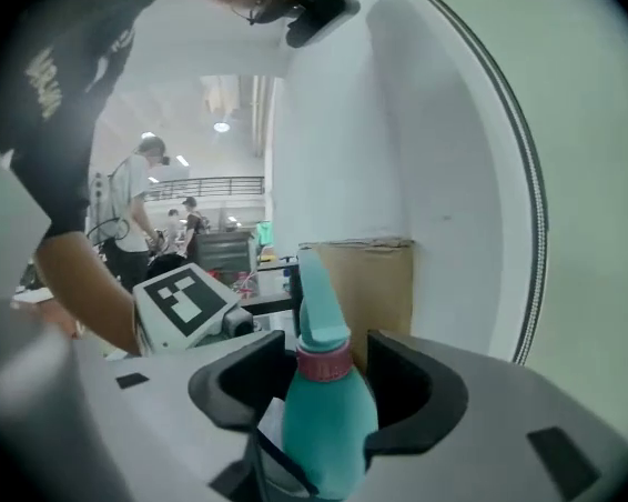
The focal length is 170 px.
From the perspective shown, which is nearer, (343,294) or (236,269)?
(343,294)

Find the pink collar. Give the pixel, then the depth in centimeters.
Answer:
[324,365], 6.9 centimeters

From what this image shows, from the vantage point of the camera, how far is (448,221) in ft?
0.41

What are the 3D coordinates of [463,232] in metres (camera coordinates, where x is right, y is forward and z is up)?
(0.125, 0.111, 0.015)

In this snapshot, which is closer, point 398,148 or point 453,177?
point 453,177

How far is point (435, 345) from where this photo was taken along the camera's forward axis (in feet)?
0.19

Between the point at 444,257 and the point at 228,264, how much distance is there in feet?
5.26

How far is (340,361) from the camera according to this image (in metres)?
0.07

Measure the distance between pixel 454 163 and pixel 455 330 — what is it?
0.497 ft

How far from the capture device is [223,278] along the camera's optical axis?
4.669ft

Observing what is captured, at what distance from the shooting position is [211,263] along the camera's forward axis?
4.591 feet

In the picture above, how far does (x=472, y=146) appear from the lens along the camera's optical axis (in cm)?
9.1

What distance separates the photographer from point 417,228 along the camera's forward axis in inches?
6.28

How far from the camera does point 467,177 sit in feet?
0.33

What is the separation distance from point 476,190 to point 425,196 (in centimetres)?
5.4

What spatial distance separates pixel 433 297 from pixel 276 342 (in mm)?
149

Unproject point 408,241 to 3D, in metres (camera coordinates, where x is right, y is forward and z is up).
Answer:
(0.106, 0.172, 0.010)

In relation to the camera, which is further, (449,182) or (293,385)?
(449,182)
